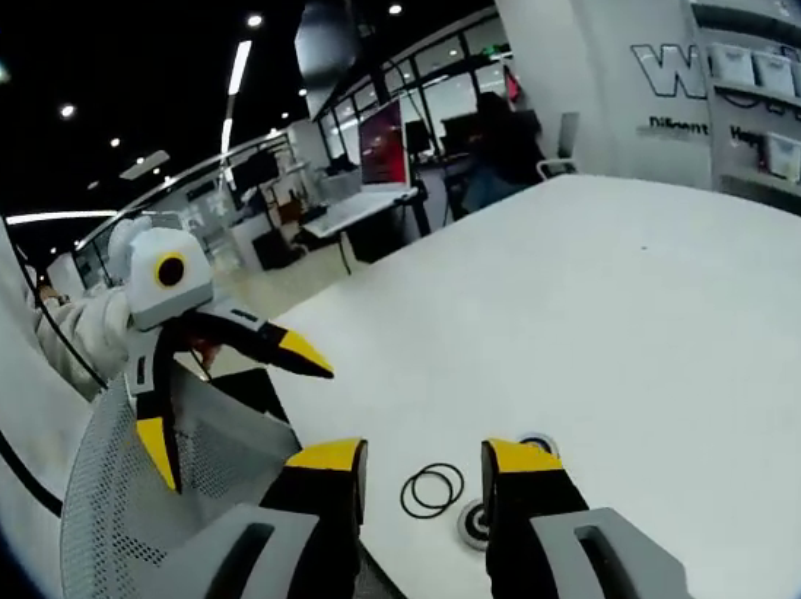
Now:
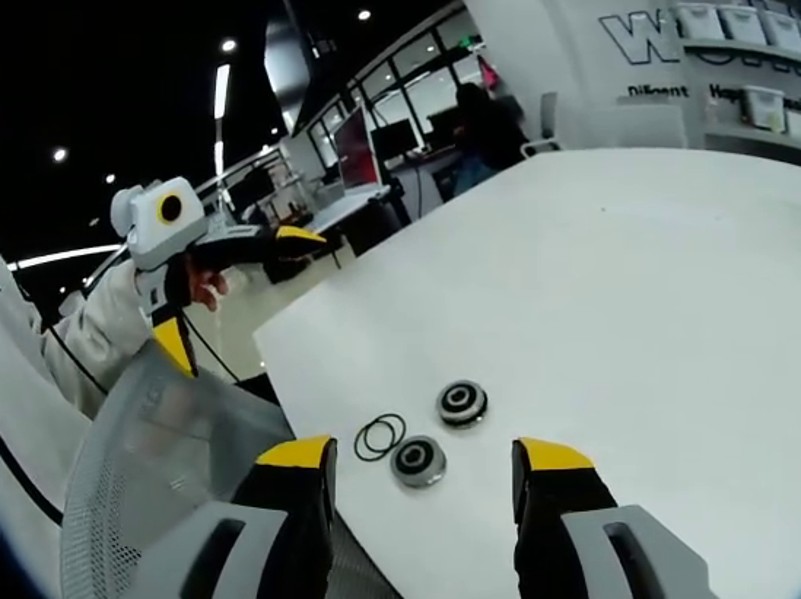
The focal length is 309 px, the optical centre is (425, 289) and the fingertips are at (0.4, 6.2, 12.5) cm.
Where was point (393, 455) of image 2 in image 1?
[459, 516]
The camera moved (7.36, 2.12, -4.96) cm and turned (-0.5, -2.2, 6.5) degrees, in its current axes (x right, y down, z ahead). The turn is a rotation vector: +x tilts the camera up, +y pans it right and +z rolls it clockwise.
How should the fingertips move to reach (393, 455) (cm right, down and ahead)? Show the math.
In image 1: (459, 516)
Lens distortion: too large to triangulate
Depth ~ 22.1 cm
Right of the camera ~ -2.6 cm
Down from the camera ~ 13.3 cm
Offset = (right, down, depth) - fingertips = (-2.6, 13.3, 22.1) - (0.4, 6.2, 12.5) = (-3.0, 7.1, 9.6) cm
Is that point where the fingertips would close? no
